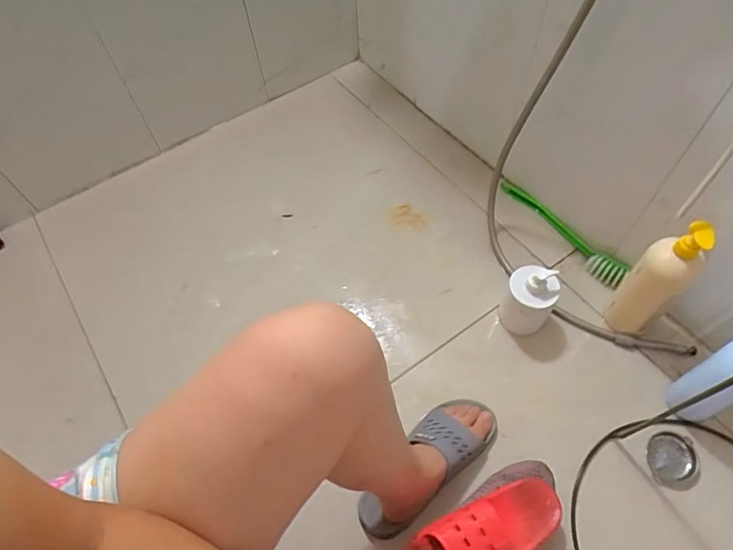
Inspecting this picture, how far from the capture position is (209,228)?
105.4cm

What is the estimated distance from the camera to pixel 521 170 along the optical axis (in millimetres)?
1020

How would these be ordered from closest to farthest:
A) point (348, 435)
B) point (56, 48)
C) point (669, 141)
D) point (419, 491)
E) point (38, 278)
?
point (348, 435) < point (419, 491) < point (669, 141) < point (56, 48) < point (38, 278)

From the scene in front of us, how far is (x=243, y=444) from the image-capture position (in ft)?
1.196

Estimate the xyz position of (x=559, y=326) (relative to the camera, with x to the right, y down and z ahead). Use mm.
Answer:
(359, 95, 910)

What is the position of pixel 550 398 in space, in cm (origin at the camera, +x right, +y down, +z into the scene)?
(31.4, 21.1, 83.2)

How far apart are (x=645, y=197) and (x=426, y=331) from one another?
442 mm

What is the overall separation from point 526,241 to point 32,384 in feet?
3.135

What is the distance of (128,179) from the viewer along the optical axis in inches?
42.13

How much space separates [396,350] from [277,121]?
0.685 m

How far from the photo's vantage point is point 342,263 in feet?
3.216

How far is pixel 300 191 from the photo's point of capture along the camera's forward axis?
42.22 inches

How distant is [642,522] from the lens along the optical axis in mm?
732

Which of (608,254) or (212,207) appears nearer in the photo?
(608,254)

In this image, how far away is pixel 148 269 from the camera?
3.295 feet

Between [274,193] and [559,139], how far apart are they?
1.929ft

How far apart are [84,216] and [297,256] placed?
0.486 metres

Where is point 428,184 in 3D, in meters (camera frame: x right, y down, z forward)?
(0.147, -0.215, 1.154)

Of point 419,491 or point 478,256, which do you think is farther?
point 478,256

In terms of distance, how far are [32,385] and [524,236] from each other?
958 mm

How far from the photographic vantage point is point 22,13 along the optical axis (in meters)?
0.801

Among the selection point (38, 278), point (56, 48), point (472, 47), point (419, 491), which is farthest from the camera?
point (472, 47)

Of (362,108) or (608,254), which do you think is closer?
(608,254)
